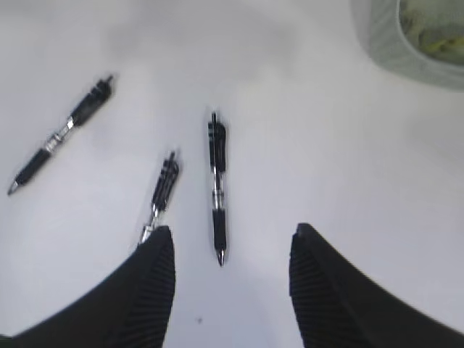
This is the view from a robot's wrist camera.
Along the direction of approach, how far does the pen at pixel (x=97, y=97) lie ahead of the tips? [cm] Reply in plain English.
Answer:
The pen at pixel (x=97, y=97) lies ahead of the gripper tips, along the gripper axis, by 22.2cm.
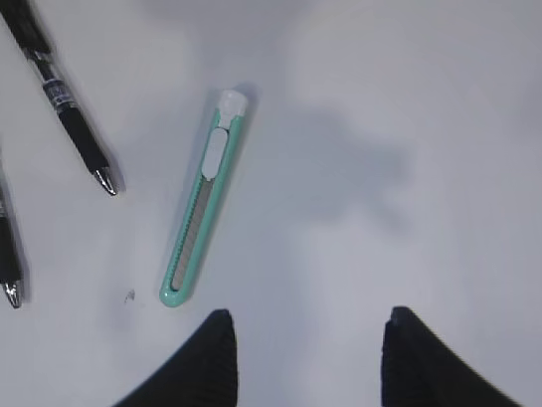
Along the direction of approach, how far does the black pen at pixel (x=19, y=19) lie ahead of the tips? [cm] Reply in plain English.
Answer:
The black pen at pixel (x=19, y=19) lies ahead of the gripper tips, along the gripper axis, by 20.5cm.
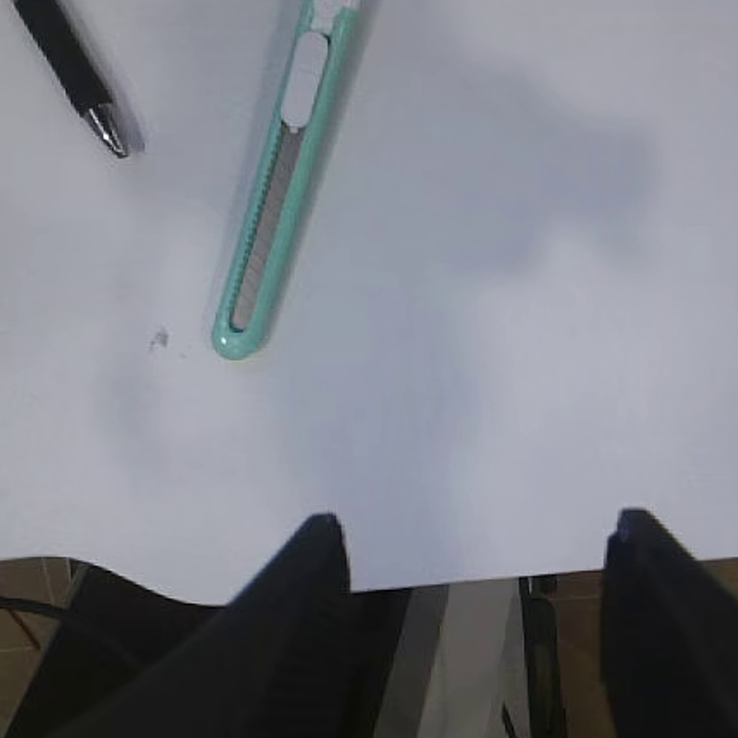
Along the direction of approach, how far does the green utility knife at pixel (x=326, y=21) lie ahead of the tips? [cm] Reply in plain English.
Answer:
The green utility knife at pixel (x=326, y=21) lies ahead of the gripper tips, along the gripper axis, by 17.5cm.
